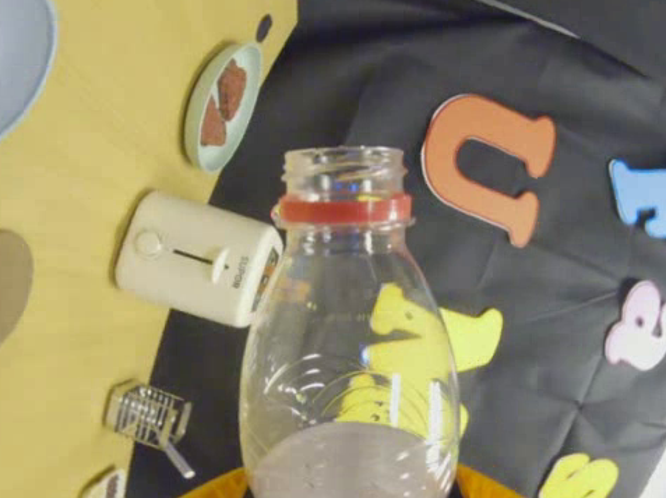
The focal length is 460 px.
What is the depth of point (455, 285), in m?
0.906
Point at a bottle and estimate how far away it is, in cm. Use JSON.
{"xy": [345, 398], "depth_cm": 9.8}
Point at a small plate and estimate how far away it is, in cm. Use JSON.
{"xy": [228, 56], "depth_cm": 49.6}
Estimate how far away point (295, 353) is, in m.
0.101
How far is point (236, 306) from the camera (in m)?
0.466
